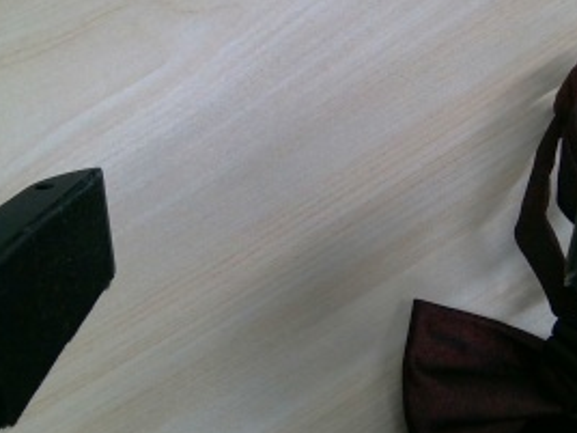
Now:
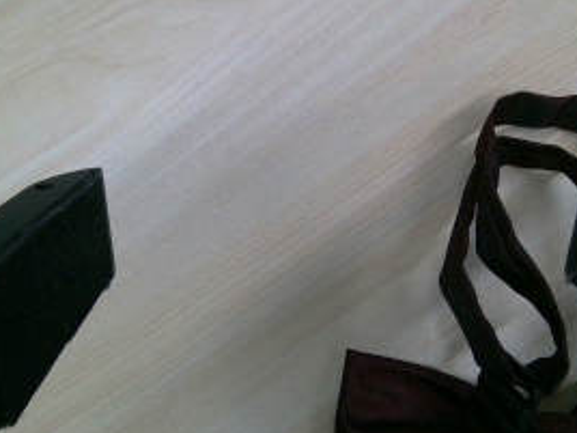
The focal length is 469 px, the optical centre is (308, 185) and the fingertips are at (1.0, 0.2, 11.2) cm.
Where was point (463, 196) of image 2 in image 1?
[537, 153]
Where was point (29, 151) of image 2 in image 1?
[101, 92]
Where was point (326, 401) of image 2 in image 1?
[394, 347]
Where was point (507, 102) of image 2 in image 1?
out of view
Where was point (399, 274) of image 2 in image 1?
[470, 227]
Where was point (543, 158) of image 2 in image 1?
out of view
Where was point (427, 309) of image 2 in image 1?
[501, 260]
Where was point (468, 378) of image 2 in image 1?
[539, 331]
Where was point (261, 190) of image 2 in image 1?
[332, 139]
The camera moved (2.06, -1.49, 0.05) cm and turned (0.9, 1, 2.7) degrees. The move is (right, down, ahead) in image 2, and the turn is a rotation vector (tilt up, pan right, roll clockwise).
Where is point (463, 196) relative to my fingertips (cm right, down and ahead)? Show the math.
In image 1: (537, 153)
Lens distortion: small
With the camera's turn undone = (537, 153) rotated by (-0.9, -1, -2.7) degrees = (525, 150)
Shift in x = 525 - 463 = 62 px
Pixels from centre = 525 - 308 = 217 px
Depth = (focal length * move right - pixels from centre * move ahead) / shift = (469 * 2.06 - 217 * 0.05) / 62 = (966.14 - 10.85) / 62 = 955.29 / 62 = 15.4 cm
Right of the camera = (x - centre x) * depth / focal length = (463 - 308) * 15.4 / 469 = 5.1 cm
Down from the camera = (y - centre y) * depth / focal length = (196 - 185) * 15.4 / 469 = 0.4 cm
Offset = (right, down, depth) - fingertips = (5.1, 0.4, 15.4) - (1.0, 0.2, 11.2) = (4.1, 0.2, 4.2) cm
Would the fingertips close on that exact spot? no
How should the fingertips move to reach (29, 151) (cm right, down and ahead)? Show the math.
In image 1: (101, 92)
Lens distortion: small
With the camera's turn undone = (101, 92) rotated by (-0.9, -1, -2.7) degrees = (88, 109)
Shift in x = 88 - 29 = 59 px
Pixels from centre = 88 - 308 = -220 px
Depth = (focal length * move right - pixels from centre * move ahead) / shift = (469 * 2.06 - (-220) * 0.05) / 59 = (966.14 - (-11)) / 59 = 977.14 / 59 = 16.6 cm
Right of the camera = (x - centre x) * depth / focal length = (29 - 308) * 16.6 / 469 = -9.9 cm
Down from the camera = (y - centre y) * depth / focal length = (151 - 185) * 16.6 / 469 = -1.2 cm
Offset = (right, down, depth) - fingertips = (-9.9, -1.2, 16.6) - (1.0, 0.2, 11.2) = (-10.9, -1.4, 5.4) cm
Would the fingertips close on that exact spot? no
